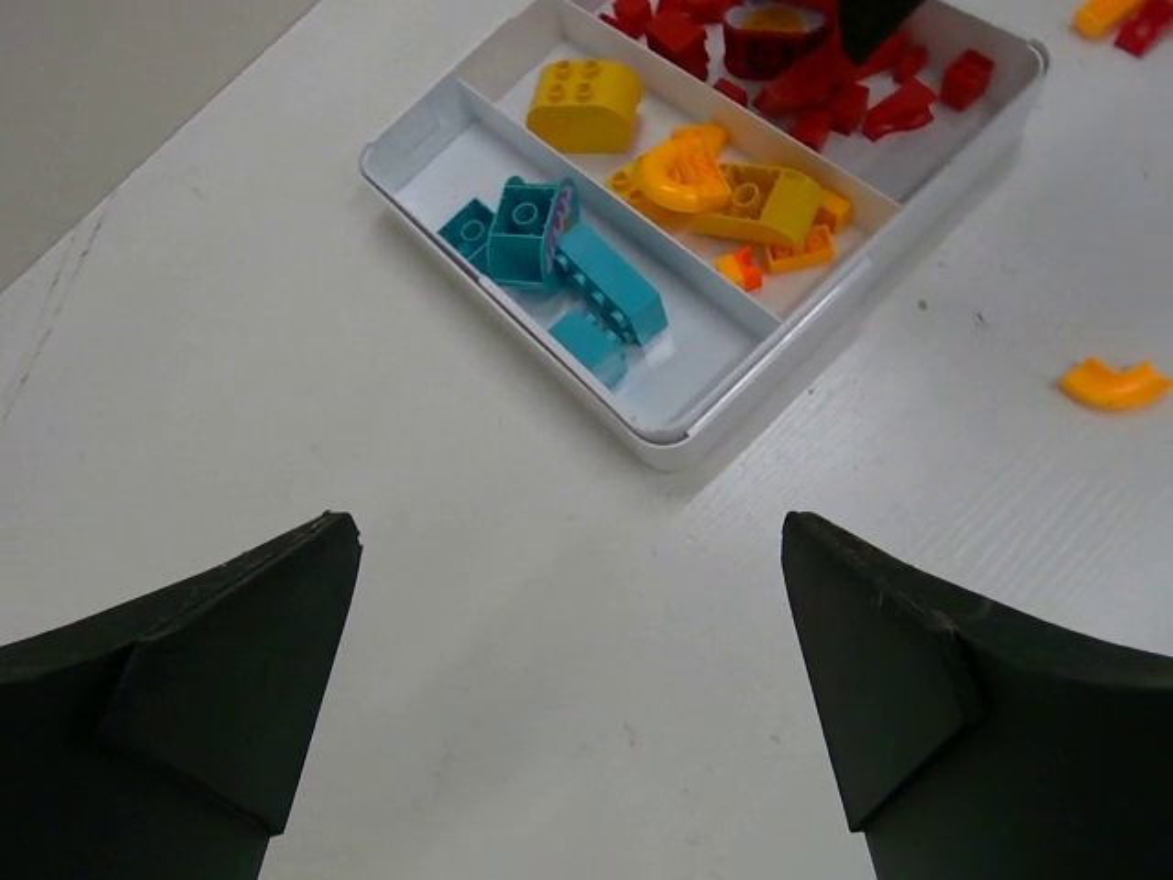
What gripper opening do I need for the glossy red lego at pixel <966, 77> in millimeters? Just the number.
22
